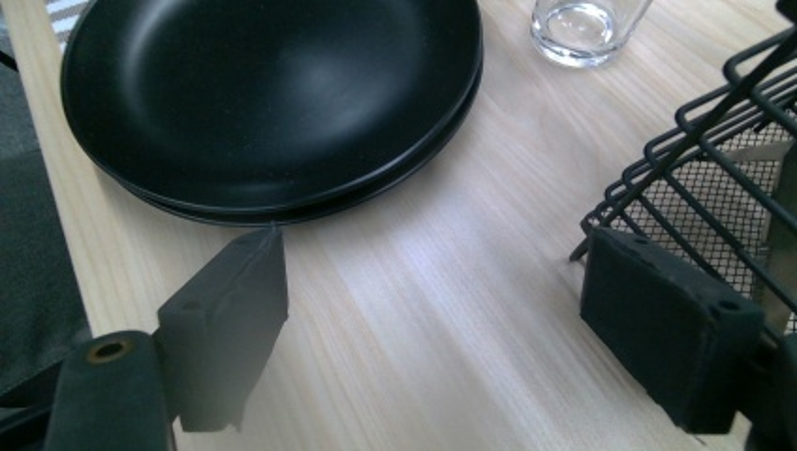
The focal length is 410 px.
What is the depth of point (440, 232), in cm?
19.8
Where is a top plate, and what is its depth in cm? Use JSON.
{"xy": [250, 104], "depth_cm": 21.5}
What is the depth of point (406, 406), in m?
0.17
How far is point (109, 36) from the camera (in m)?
0.22
